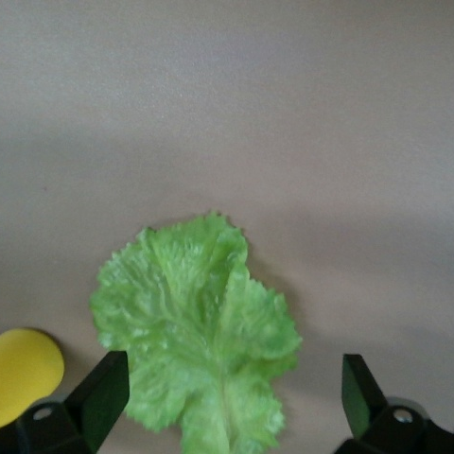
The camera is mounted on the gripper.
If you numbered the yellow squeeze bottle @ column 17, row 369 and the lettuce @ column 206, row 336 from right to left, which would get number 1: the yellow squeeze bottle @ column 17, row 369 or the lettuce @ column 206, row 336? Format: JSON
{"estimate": "the lettuce"}

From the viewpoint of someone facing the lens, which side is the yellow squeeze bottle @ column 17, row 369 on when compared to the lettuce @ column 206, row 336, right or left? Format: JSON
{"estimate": "right"}

